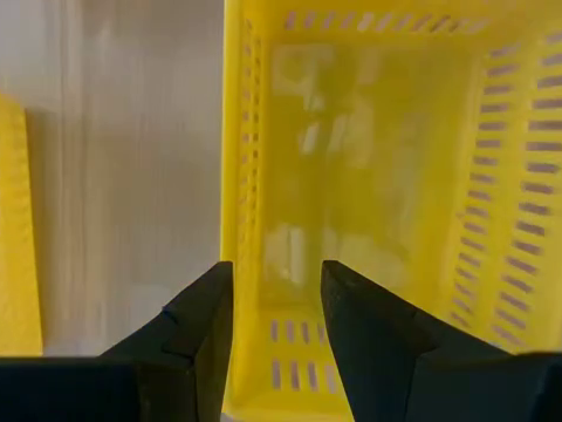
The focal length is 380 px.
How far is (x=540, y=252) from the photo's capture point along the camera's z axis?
0.142m

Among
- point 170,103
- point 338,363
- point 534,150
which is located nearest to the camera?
point 338,363

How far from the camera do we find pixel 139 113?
16.4 centimetres

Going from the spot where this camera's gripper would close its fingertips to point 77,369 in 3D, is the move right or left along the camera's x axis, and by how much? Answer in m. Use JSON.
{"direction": "left", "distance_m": 0.019}

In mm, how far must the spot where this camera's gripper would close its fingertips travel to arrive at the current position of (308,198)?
71

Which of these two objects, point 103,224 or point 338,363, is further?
point 103,224

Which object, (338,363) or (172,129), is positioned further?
(172,129)

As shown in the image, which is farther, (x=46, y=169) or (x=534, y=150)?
(x=46, y=169)

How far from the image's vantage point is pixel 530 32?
141 millimetres

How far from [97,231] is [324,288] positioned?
12.1cm

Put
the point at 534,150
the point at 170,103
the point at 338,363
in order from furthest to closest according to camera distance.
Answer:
the point at 170,103 → the point at 534,150 → the point at 338,363

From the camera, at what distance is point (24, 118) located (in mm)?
160

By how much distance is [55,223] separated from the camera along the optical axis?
0.172 m

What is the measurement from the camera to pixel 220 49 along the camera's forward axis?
16.1cm

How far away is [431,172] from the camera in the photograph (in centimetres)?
17.6

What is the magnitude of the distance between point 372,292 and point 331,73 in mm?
110

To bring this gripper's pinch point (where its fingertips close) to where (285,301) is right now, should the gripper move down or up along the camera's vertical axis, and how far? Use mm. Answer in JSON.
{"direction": "down", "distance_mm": 24}

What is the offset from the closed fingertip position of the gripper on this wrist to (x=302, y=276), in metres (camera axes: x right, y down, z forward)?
(0.010, 0.011, 0.073)

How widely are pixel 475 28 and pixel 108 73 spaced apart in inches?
5.91

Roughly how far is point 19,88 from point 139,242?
87 millimetres

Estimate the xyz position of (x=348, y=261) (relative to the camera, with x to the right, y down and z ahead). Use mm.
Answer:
(31, 24, 182)

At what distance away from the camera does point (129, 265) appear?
17.7cm

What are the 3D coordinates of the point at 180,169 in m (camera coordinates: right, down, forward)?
(-0.046, -0.019, 0.170)

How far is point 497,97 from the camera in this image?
159 millimetres

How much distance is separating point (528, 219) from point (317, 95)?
94 millimetres

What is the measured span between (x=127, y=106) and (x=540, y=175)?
0.538ft

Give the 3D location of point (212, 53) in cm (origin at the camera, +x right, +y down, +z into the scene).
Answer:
(-3.0, -6.8, 16.1)
